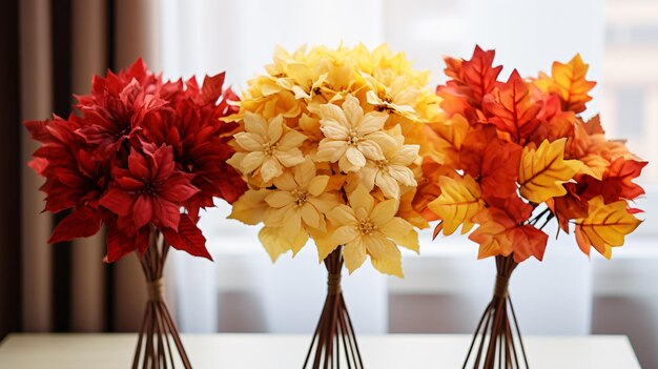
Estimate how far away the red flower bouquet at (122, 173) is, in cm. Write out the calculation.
Opposite edges: (24, 125), (235, 125)
Real size ≈ 23.1 cm
Size in the image = 235 − 24 = 211 px
Focal length ≈ 700 px
Depth = focal length × real size / size in the image = 700 × 23.1 / 211 = 76.6 cm
